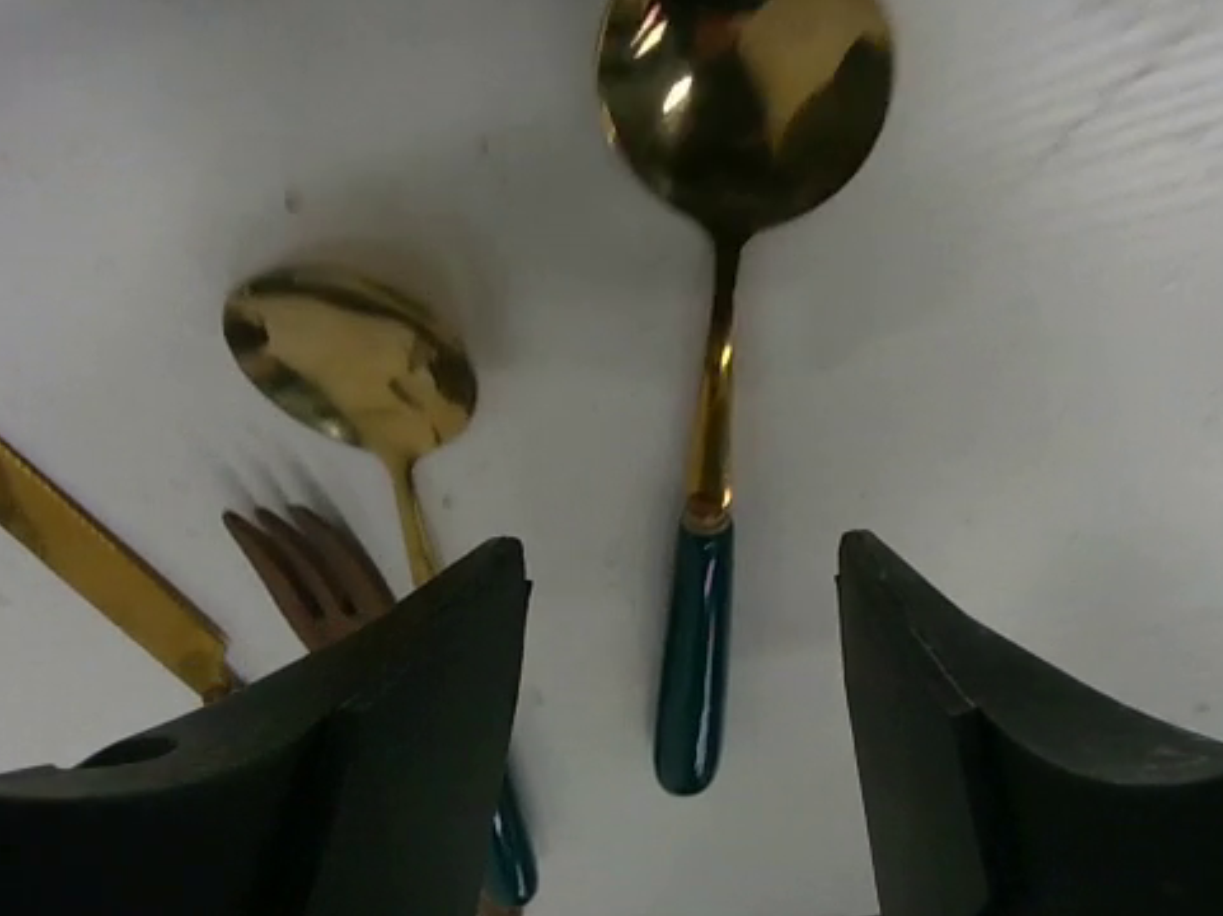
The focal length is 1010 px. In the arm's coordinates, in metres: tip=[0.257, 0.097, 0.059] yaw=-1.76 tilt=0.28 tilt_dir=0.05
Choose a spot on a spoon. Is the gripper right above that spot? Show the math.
Spoon: at (743, 36)
Where the gripper would land: (699, 425)
Offset right in the picture ≈ 0.008 m
Offset up in the picture ≈ 0.067 m
Picture right, in the arm's axes = (cos(yaw), sin(yaw)) = (cos(-1.76), sin(-1.76)) = (-0.188, -0.982)
Picture up, in the arm's axes = (-sin(yaw), cos(yaw)) = (0.982, -0.188)
Move = offset right × picture right + offset up × picture up = 0.008 × (-0.188, -0.982) + 0.067 × (0.982, -0.188) = (0.064, -0.020) m
Target = tip + move = (0.257, 0.097) + (0.064, -0.020) = (0.321, 0.077) m
Length of the move = √(0.064² + (-0.020)²) = 0.067 m
Lined up (within 0.02 m)? 0.067 ≥ 0.02, so no
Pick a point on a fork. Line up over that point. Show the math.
Fork: at (324, 583)
Where the gripper would land: (699, 425)
Offset right in the picture ≈ -0.078 m
Offset up in the picture ≈ -0.040 m
Picture right, in the arm's axes = (cos(yaw), sin(yaw)) = (cos(-1.76), sin(-1.76)) = (-0.188, -0.982)
Picture up, in the arm's axes = (-sin(yaw), cos(yaw)) = (0.982, -0.188)
Move = offset right × picture right + offset up × picture up = -0.078 × (-0.188, -0.982) + (-0.040) × (0.982, -0.188) = (-0.025, 0.084) m
Target = tip + move = (0.257, 0.097) + (-0.025, 0.084) = (0.232, 0.181) m
Length of the move = √((-0.025)² + 0.084²) = 0.088 m
Lined up before moving (within 0.02 m)? 0.088 ≥ 0.02, so no
